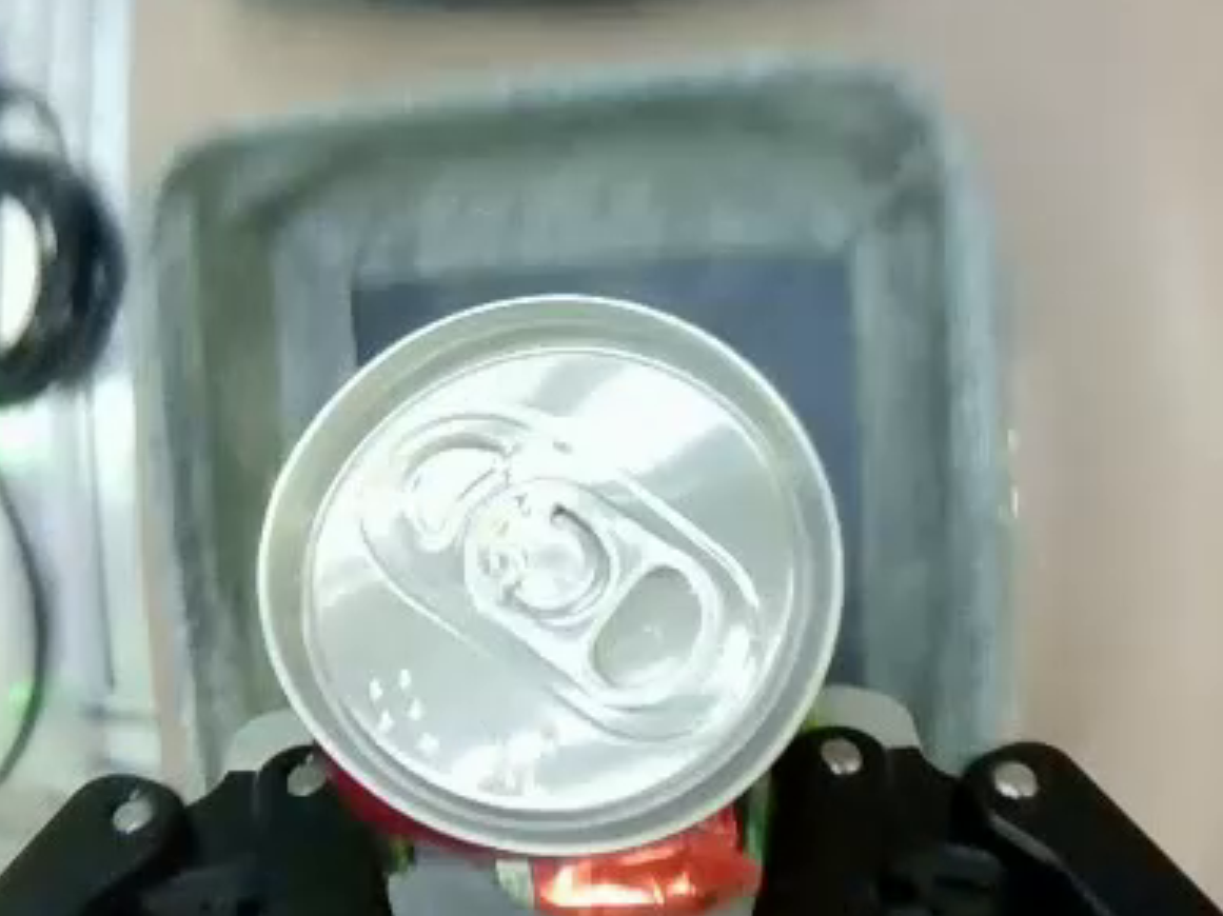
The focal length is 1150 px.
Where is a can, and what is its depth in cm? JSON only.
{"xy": [551, 538], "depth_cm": 10.1}
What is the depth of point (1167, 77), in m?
0.32
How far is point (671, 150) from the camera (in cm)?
33.7
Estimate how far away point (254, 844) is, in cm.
9.8
